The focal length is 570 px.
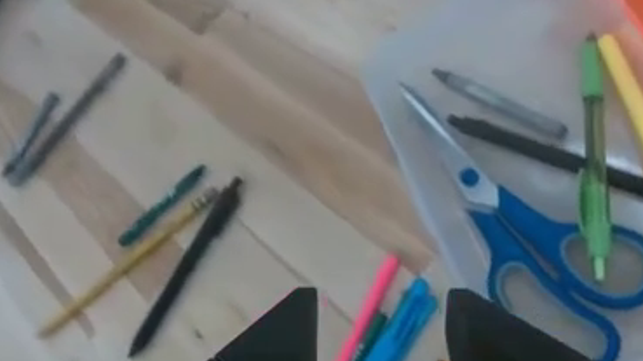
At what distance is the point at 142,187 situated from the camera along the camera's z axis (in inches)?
17.19

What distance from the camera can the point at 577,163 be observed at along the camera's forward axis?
11.53 inches

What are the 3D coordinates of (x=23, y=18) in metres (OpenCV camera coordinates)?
(-0.300, -0.163, 0.582)

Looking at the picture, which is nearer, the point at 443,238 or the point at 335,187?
the point at 443,238

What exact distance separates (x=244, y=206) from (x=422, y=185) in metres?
0.125

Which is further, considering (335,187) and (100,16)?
(100,16)

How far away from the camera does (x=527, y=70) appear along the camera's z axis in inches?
12.91

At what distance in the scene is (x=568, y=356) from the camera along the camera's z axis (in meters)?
0.074

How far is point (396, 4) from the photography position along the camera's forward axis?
387mm

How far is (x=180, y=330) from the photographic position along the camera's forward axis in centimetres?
38.0

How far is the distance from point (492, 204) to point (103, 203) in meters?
0.301

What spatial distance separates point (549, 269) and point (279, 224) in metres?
0.170

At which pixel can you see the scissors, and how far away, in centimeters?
[535,245], 28.6 centimeters

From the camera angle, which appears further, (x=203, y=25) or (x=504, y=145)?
(x=203, y=25)

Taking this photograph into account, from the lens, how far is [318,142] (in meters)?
0.379

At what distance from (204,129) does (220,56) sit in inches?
2.37

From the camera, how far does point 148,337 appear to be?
0.386m

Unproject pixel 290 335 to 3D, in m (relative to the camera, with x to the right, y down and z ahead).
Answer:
(-0.004, 0.022, 0.081)
